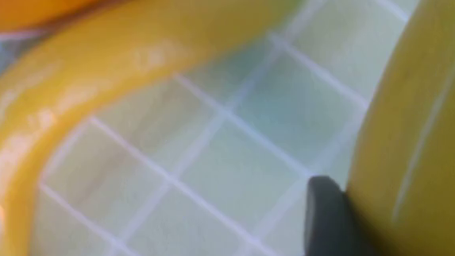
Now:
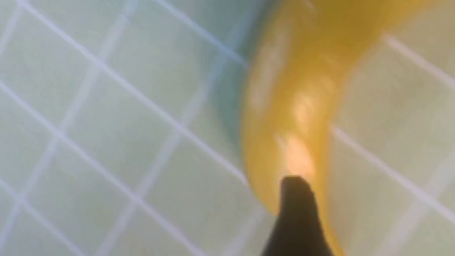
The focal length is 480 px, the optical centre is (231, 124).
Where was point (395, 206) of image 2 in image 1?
[94, 254]
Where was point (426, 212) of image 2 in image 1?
out of view
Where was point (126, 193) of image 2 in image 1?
out of view
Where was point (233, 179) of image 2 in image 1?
out of view
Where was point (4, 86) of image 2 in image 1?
out of view
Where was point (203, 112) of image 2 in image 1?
out of view
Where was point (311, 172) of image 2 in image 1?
[13, 228]
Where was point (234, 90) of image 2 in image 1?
out of view
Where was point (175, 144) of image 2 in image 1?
out of view
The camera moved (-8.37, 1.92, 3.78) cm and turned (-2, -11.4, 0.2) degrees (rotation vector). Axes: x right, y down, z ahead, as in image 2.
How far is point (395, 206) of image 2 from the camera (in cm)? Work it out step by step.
In image 1: (94, 254)
Lens distortion: small
Without the rotation = (94, 254) rotated by (2, 11.4, -0.2) degrees = (194, 232)
Shift in x = 194 - 395 = -201 px
Pixels from centre = 194 - 231 = -37 px
Depth = (focal length · move right - pixels from centre · move ahead) / shift = (480 · (-8.37) - (-37) · 3.78) / (-201) = (-4017.6 - (-139.86)) / (-201) = -3877.74 / (-201) = 19.3 cm
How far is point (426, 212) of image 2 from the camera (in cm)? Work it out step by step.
In image 1: out of view, so can't triangulate
Depth ≈ 19.3 cm
